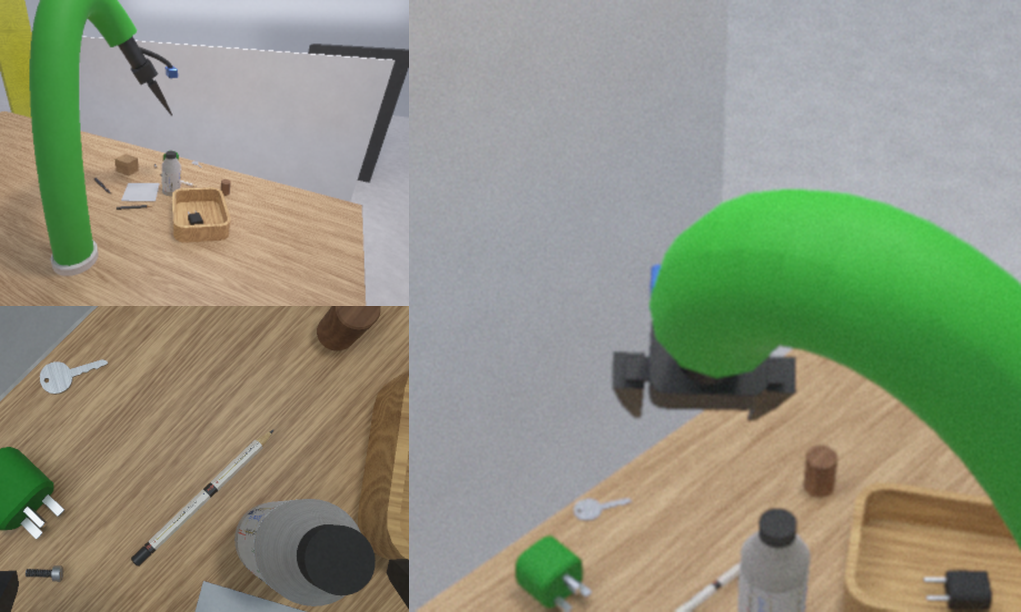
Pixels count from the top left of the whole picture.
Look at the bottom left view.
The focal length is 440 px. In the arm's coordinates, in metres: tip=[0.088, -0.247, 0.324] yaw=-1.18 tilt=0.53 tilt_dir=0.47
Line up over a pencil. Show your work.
Pencil: at (199, 500)
Going straight down, the gripper lands at: (181, 528)
Error right in the image ~ 0.012 m
Error up in the image ~ 0.020 m
Image right, in the arm's axes = (cos(yaw), sin(yaw)) = (cos(-1.18), sin(-1.18)) = (0.381, -0.925)
Image up, in the arm's axes = (-sin(yaw), cos(yaw)) = (0.925, 0.381)
Move = error right * image right + error up * image up = 0.012 * (0.381, -0.925) + 0.020 * (0.925, 0.381) = (0.023, -0.003) m
Target = tip + move = (0.088, -0.247) + (0.023, -0.003) = (0.111, -0.250) m
Length of the move = sqrt(0.023**2 + (-0.003)**2) = 0.023 m
Lined up before the move (within 0.02 m)? 0.023 >= 0.02, so no
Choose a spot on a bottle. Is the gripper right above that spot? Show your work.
Bottle: at (304, 550)
Going straight down, the gripper lands at: (181, 528)
Error right in the image ~ 0.050 m
Error up in the image ~ -0.007 m
Image right, in the arm's axes = (cos(yaw), sin(yaw)) = (cos(-1.18), sin(-1.18)) = (0.381, -0.925)
Image up, in the arm's axes = (-sin(yaw), cos(yaw)) = (0.925, 0.381)
Move = error right * image right + error up * image up = 0.050 * (0.381, -0.925) + (-0.007) * (0.925, 0.381) = (0.013, -0.049) m
Target = tip + move = (0.088, -0.247) + (0.013, -0.049) = (0.101, -0.296) m
Length of the move = sqrt(0.013**2 + (-0.049)**2) = 0.051 m
Lined up (within 0.02 m)? 0.051 >= 0.02, so no
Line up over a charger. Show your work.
Charger: at (11, 491)
Going straight down, the gripper lands at: (181, 528)
Error right in the image ~ -0.111 m
Error up in the image ~ 0.028 m
Image right, in the arm's axes = (cos(yaw), sin(yaw)) = (cos(-1.18), sin(-1.18)) = (0.381, -0.925)
Image up, in the arm's axes = (-sin(yaw), cos(yaw)) = (0.925, 0.381)
Move = error right * image right + error up * image up = -0.111 * (0.381, -0.925) + 0.028 * (0.925, 0.381) = (-0.016, 0.113) m
Target = tip + move = (0.088, -0.247) + (-0.016, 0.113) = (0.072, -0.134) m
Length of the move = sqrt((-0.016)**2 + 0.113**2) = 0.114 m
Lined up before the move (within 0.02 m)? 0.114 >= 0.02, so no
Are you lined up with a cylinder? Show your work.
Cylinder: at (348, 318)
Going straight down, the gripper lands at: (181, 528)
Error right in the image ~ 0.114 m
Error up in the image ~ 0.135 m
Image right, in the arm's axes = (cos(yaw), sin(yaw)) = (cos(-1.18), sin(-1.18)) = (0.381, -0.925)
Image up, in the arm's axes = (-sin(yaw), cos(yaw)) = (0.925, 0.381)
Move = error right * image right + error up * image up = 0.114 * (0.381, -0.925) + 0.135 * (0.925, 0.381) = (0.168, -0.054) m
Target = tip + move = (0.088, -0.247) + (0.168, -0.054) = (0.256, -0.301) m
Length of the move = sqrt(0.168**2 + (-0.054)**2) = 0.176 m
Lined up (within 0.02 m)? 0.176 >= 0.02, so no
